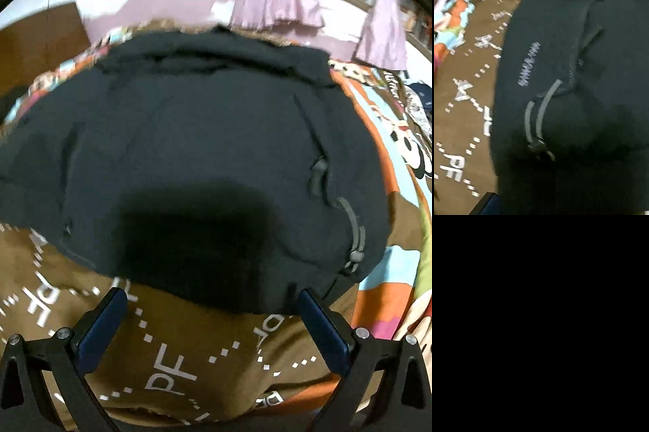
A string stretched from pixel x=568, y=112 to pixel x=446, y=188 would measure 6.0 in.
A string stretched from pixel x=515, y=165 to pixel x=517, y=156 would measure 0.3 in.
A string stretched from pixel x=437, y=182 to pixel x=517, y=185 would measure 4.5 in.
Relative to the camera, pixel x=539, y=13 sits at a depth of 10.5 in.
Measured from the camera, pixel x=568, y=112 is 5.9 in away.
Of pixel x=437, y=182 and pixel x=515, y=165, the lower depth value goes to pixel x=515, y=165.
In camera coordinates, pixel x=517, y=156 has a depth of 6.1 in.
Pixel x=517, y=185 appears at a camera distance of 5.8 in.
